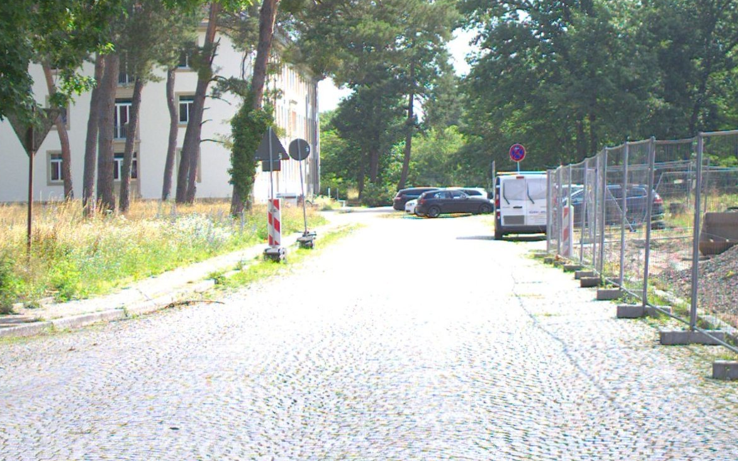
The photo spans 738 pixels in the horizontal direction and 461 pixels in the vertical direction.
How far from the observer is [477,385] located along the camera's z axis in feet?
54.6

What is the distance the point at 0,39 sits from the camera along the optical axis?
87.2 feet

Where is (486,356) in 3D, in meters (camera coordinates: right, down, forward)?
(1.04, 1.11, 19.12)

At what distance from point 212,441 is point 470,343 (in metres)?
7.86

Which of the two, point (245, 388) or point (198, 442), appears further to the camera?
point (245, 388)

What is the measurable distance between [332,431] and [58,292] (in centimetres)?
1614

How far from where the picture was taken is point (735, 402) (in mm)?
15611

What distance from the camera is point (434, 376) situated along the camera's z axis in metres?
17.5

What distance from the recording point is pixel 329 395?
52.9 feet

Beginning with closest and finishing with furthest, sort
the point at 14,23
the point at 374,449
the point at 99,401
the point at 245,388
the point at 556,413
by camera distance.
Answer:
the point at 374,449 < the point at 556,413 < the point at 99,401 < the point at 245,388 < the point at 14,23

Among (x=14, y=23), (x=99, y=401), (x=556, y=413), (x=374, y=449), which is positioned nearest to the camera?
(x=374, y=449)

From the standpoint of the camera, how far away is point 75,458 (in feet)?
40.5

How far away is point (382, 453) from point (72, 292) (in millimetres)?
17829

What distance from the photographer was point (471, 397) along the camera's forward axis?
15744 millimetres

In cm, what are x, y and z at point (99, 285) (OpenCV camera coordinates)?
(-392, 80, 3124)

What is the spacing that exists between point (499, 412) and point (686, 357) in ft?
15.7

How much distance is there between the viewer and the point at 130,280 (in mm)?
34497

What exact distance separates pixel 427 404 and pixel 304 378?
2.42 m

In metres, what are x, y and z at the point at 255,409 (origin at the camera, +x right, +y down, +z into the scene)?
(-0.80, 1.25, 15.21)

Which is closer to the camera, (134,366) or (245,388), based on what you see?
(245,388)

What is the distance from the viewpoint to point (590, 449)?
1269 centimetres

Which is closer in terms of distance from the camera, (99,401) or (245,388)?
(99,401)

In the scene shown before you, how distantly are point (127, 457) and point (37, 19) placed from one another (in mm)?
13777
